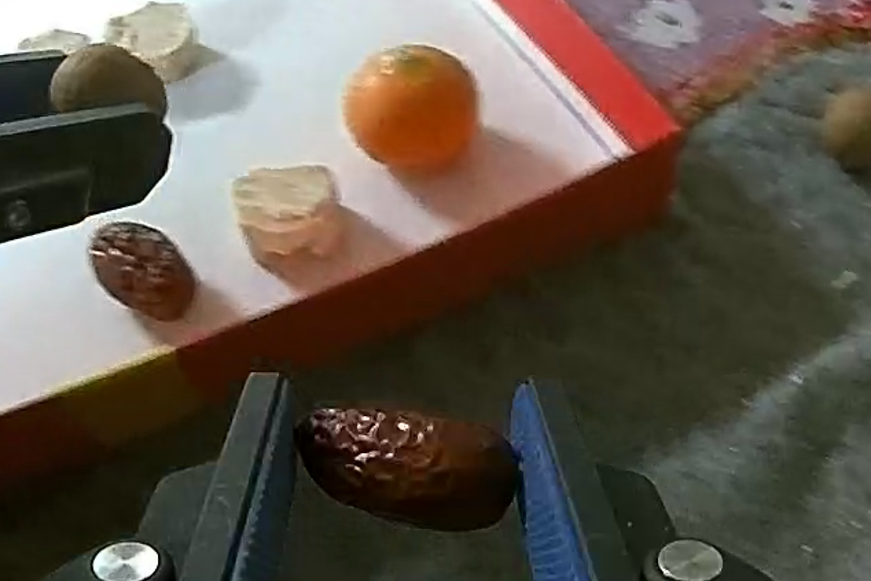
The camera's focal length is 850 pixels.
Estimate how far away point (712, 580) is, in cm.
7.3
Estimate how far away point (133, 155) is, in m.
0.146
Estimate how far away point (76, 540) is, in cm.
16.8
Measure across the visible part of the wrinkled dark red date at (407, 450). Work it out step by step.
True size ≈ 1.6 cm
Endpoints: (392, 521), (417, 411)
Size in pixels = √((417 − 392)² + (521 − 411)²) = 113 px
